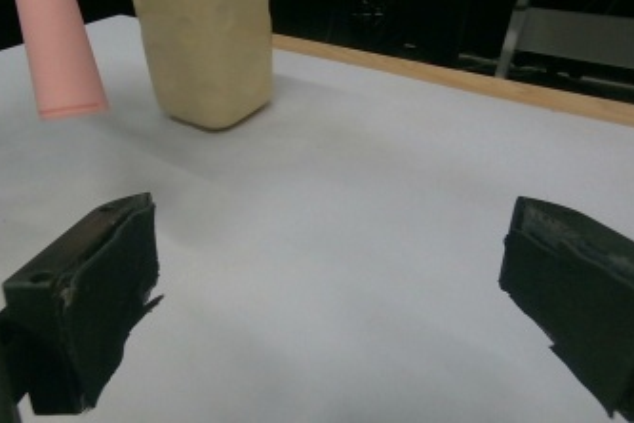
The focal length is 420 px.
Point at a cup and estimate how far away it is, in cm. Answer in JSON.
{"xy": [210, 44], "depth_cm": 29.0}
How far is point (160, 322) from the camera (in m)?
0.198
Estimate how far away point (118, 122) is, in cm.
35.9
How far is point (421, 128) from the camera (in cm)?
33.4
